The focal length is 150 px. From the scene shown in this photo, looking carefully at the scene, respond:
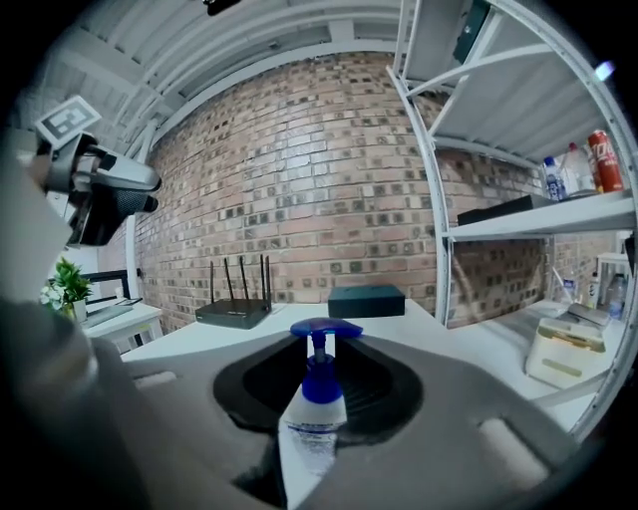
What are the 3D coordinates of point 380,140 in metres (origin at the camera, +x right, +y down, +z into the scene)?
(0.269, -0.514, 0.543)

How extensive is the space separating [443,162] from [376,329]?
2.437 feet

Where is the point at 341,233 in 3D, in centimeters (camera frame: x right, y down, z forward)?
(8.7, -9.3, 59.2)

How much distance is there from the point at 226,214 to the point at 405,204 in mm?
837

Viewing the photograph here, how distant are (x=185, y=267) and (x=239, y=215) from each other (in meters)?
0.536

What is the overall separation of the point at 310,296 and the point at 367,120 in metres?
0.858

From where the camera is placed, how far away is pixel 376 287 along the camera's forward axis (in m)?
0.535

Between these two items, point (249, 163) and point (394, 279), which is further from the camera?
point (249, 163)

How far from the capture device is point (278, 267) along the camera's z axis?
2.119 ft

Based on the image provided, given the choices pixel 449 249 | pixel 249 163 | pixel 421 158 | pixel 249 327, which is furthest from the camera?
pixel 249 163

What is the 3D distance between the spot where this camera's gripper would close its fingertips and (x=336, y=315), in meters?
0.378

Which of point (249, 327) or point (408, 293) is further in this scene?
point (408, 293)

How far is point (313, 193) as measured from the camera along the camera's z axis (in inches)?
23.88

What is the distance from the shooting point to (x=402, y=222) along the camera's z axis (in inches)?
21.49

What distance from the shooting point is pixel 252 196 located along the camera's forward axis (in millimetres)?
661

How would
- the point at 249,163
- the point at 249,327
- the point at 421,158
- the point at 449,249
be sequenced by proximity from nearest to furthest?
the point at 249,327 → the point at 449,249 → the point at 421,158 → the point at 249,163

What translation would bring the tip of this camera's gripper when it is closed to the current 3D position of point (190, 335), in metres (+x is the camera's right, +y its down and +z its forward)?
(-0.382, 0.185, 0.235)

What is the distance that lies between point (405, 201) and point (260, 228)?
2.074 feet

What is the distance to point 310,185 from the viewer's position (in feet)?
1.994

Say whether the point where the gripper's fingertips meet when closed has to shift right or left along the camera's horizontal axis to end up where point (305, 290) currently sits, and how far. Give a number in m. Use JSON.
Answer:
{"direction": "left", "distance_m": 0.052}

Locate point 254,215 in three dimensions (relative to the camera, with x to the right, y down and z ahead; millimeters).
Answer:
(-304, -193, 661)

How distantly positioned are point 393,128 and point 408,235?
0.505m

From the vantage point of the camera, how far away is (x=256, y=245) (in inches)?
26.09

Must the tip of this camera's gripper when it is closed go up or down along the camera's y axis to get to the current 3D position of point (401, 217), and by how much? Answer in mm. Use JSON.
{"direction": "up", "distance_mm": 209}

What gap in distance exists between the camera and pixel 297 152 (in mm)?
613

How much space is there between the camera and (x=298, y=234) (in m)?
0.624
